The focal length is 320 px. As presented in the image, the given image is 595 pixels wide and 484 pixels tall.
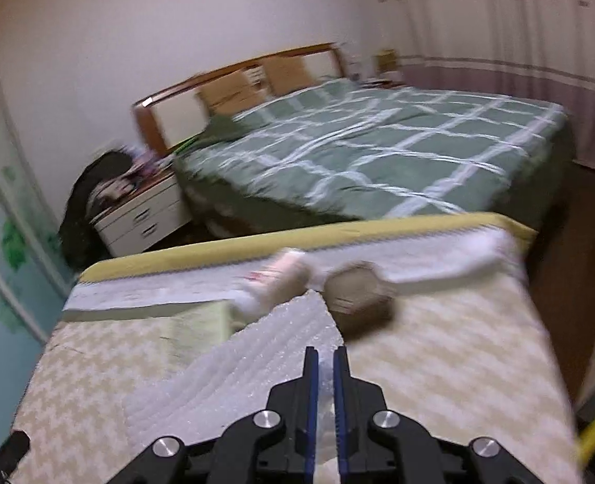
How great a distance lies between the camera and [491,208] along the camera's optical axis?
2.373ft

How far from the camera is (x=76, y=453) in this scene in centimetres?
21.5

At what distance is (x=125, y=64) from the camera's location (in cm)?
184.2

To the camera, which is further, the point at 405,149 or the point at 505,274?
the point at 405,149

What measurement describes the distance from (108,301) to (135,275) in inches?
2.36

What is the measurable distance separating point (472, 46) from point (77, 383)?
329.9 cm

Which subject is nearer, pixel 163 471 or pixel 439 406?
pixel 163 471

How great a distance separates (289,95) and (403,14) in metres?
1.697

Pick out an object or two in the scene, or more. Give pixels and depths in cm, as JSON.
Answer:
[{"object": "zigzag cloth", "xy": [457, 363], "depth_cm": 21.9}]

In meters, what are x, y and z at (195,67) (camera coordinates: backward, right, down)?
(-2.154, -0.814, -1.376)

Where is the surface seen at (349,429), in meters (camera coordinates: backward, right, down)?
(-0.074, 0.013, 0.050)

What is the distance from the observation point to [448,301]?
275 millimetres

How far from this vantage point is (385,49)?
9.729 ft

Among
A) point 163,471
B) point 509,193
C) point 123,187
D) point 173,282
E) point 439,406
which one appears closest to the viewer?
point 163,471

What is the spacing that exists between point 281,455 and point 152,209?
2088 mm

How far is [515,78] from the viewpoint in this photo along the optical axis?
2.033m

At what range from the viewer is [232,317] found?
0.957 ft

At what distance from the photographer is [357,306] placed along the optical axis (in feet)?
0.870
